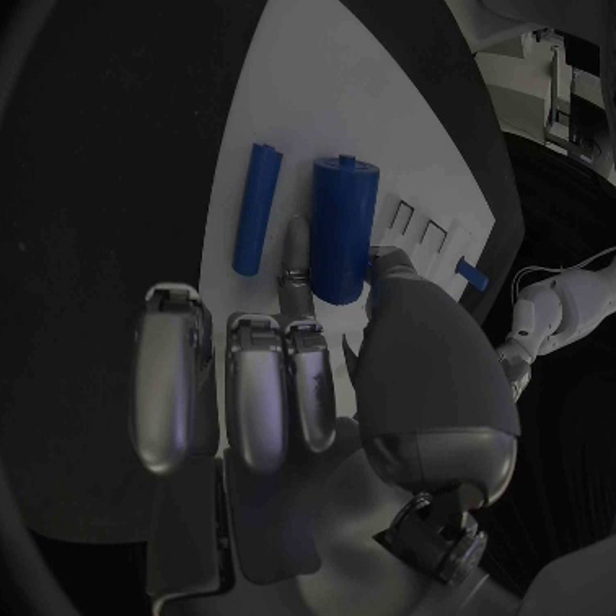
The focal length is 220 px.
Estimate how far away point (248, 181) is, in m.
0.09
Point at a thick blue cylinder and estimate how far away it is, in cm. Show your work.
Position in the image: (343, 225)
Edge pixels: (311, 228), (371, 232)
Size in pixels = √((371 − 311)² + (232 − 228)²) = 60 px
True size ≈ 3.2 cm
Distance = focal length × true size ÷ size in pixels = 220 × 3.2 ÷ 60 = 11.7 cm
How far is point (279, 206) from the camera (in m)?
0.12
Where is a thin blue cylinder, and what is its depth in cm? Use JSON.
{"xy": [256, 206], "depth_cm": 9.3}
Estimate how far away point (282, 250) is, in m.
0.13
